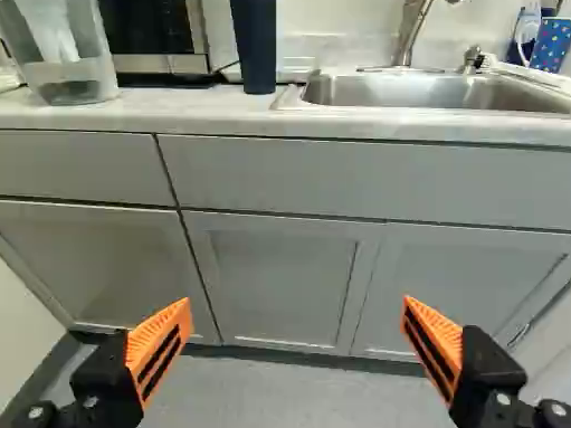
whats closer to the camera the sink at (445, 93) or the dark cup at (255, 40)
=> The dark cup
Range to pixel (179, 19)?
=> 594 mm
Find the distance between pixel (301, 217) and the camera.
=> 553 mm
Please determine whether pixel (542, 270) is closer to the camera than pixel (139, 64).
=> Yes
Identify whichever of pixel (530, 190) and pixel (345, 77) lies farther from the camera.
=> Pixel (345, 77)
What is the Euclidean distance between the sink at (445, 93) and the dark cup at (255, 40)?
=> 589 mm
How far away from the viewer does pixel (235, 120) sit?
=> 485 mm
